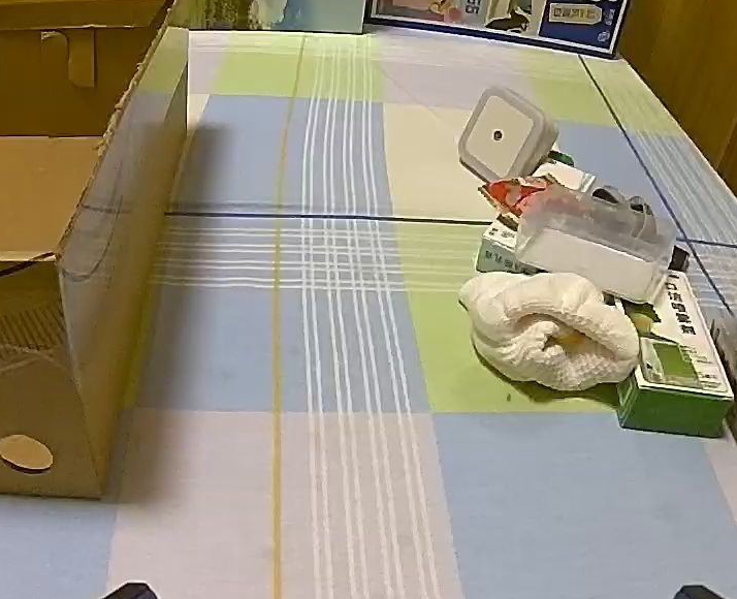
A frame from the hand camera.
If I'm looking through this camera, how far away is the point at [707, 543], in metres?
I'd estimate 0.338 m.
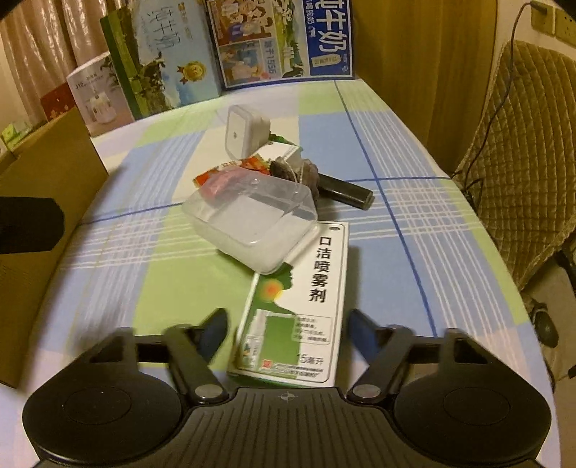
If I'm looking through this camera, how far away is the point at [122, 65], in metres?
I'd estimate 0.380 m.
